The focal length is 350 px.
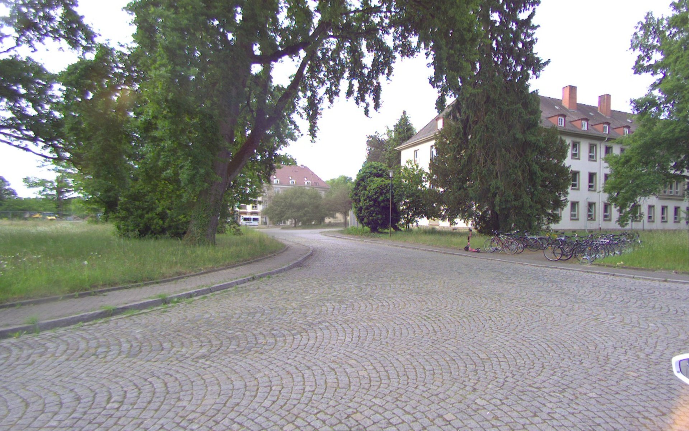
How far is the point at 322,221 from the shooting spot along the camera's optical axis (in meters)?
68.1

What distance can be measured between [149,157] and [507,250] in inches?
699

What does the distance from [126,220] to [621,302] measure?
2216 centimetres

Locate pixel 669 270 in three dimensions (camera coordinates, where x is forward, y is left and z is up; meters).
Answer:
(11.53, -10.52, -1.63)

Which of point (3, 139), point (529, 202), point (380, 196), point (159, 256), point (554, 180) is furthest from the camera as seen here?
point (380, 196)

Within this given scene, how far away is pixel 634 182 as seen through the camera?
28.0 metres

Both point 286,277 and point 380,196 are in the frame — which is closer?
point 286,277

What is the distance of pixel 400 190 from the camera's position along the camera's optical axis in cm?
3124

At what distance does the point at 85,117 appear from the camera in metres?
12.3

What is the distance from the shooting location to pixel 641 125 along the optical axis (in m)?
29.4

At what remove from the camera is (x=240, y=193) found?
1633 inches

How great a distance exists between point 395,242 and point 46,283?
19280 mm

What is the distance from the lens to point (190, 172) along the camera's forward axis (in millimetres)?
9271

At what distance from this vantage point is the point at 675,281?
9240 mm

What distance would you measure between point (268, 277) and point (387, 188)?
2339cm

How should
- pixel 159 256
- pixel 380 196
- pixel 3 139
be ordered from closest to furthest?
pixel 159 256 → pixel 3 139 → pixel 380 196

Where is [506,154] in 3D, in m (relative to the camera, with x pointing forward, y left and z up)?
(26.44, -11.95, 4.55)

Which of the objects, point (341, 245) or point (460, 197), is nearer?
point (341, 245)

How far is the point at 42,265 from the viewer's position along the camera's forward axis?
834cm

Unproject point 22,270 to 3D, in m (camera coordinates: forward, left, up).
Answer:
(7.64, 7.02, -1.09)

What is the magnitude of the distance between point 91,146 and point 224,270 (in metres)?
6.77

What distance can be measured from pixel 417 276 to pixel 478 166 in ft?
56.0

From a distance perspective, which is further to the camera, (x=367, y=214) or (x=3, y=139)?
(x=367, y=214)
